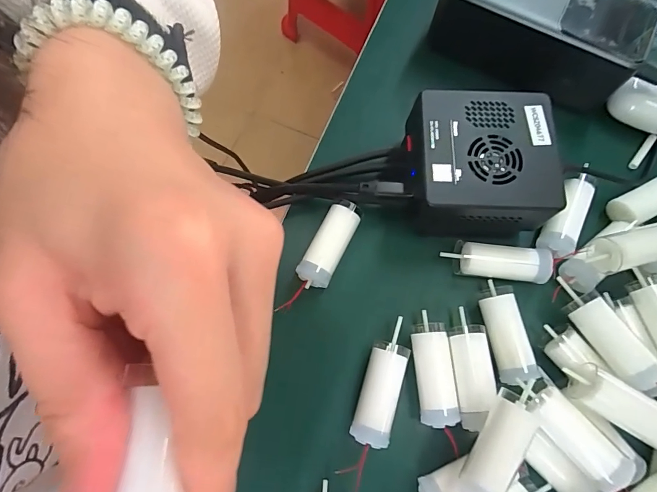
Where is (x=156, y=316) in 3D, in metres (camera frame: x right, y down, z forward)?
(-0.035, 0.014, 0.082)

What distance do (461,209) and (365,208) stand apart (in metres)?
0.066

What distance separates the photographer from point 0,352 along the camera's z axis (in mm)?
192

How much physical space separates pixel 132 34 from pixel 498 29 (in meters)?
0.228

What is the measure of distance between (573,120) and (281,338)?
25.9 centimetres

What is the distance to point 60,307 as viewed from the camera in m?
0.093

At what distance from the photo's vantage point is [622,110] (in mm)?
272

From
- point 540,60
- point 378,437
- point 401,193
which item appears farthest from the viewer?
point 540,60

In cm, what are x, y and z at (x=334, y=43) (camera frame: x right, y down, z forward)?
(1.7, -57.7, 114.0)

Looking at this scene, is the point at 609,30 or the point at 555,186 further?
the point at 609,30

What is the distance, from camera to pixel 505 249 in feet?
0.785

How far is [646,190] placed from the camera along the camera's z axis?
25.4 cm

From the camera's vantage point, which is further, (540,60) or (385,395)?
(540,60)

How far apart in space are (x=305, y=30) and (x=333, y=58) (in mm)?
112

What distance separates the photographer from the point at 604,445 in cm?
19.5

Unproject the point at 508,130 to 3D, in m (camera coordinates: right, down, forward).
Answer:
(0.102, -0.065, 0.226)

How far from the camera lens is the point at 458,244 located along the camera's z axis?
24.4cm

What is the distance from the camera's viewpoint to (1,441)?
8.05 inches

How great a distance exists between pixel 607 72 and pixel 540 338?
172mm

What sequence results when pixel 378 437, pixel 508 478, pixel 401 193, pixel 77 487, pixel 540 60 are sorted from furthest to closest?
pixel 540 60
pixel 401 193
pixel 378 437
pixel 508 478
pixel 77 487

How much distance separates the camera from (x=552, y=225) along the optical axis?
0.241 metres

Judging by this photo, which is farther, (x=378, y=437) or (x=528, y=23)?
(x=528, y=23)

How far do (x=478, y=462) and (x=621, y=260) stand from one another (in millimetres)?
130
